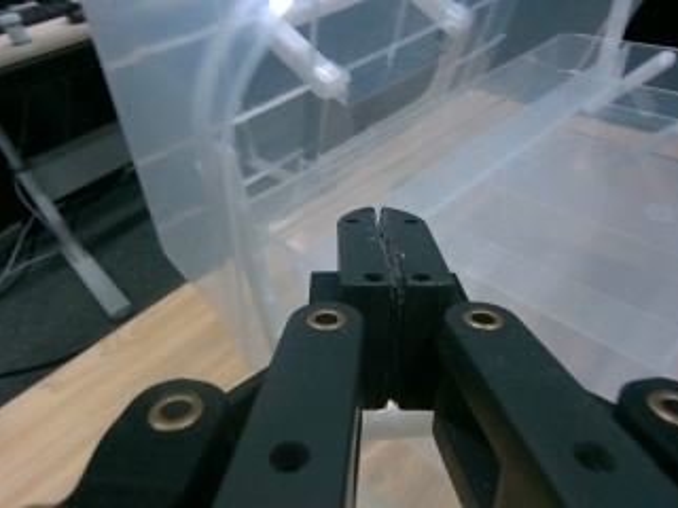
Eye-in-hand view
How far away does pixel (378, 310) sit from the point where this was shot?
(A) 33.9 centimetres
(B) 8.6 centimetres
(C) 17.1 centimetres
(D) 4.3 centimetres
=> B
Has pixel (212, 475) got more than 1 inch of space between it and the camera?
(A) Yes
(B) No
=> A
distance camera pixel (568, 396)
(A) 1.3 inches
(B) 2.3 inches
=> B
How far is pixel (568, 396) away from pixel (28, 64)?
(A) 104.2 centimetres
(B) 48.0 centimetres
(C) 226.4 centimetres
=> A
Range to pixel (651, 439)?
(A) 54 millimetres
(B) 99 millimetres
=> A
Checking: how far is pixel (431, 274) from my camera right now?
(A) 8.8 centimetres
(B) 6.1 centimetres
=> A
